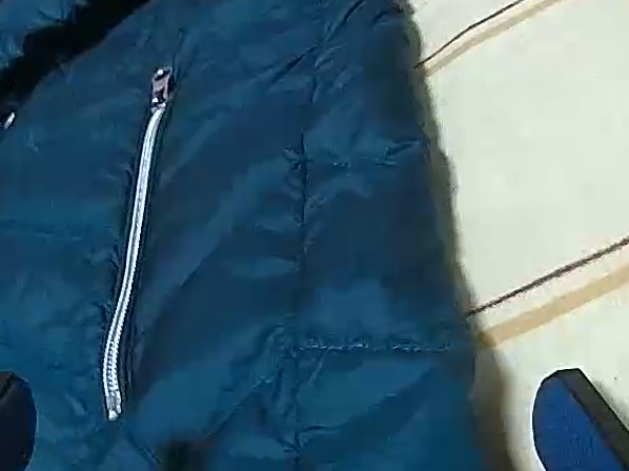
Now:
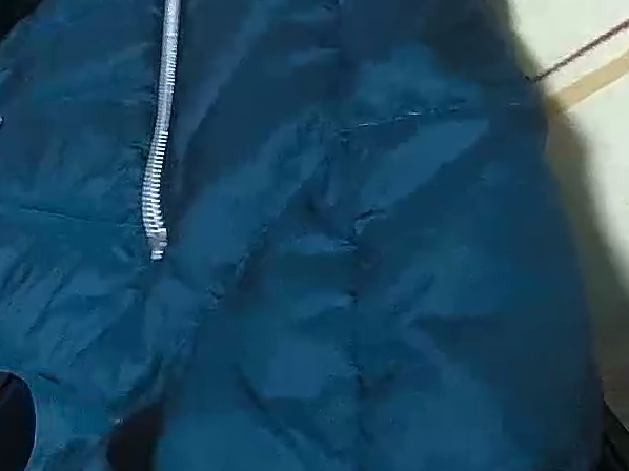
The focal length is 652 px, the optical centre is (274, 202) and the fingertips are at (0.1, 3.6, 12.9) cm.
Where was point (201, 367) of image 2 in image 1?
out of view
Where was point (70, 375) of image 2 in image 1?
out of view
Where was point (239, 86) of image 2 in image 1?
[203, 278]
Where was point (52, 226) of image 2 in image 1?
[10, 362]
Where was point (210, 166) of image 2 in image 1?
[171, 351]
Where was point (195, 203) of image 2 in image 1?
[153, 383]
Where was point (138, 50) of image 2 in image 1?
[108, 205]
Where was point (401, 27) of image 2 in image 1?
[359, 258]
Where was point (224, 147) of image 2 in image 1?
[185, 336]
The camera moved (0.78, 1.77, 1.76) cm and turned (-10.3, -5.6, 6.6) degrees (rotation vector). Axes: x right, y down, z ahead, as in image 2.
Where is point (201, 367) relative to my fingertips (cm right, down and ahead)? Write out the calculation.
Same point in image 1: out of view, so can't triangulate
Depth by eye ≈ 11.7 cm
Right of the camera = (x - centre x) · depth / focal length = (201 - 274) · 11.7 / 652 = -1.3 cm
Down from the camera = (y - centre y) · depth / focal length = (367 - 202) · 11.7 / 652 = 3.0 cm
From the fingertips = (right, down, depth) - fingertips = (-1.3, 3.0, 11.7) - (0.1, 3.6, 12.9) = (-1.4, -0.6, -1.2) cm
Would the fingertips close on that exact spot? yes
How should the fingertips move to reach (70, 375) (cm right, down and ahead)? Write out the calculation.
Same point in image 1: out of view, so can't triangulate
Depth by eye ≈ 15.8 cm
Right of the camera ≈ -5.2 cm
Down from the camera ≈ 4.5 cm
From the fingertips = (right, down, depth) - fingertips = (-5.2, 4.5, 15.8) - (0.1, 3.6, 12.9) = (-5.3, 0.9, 2.9) cm
Would the fingertips close on that exact spot? no
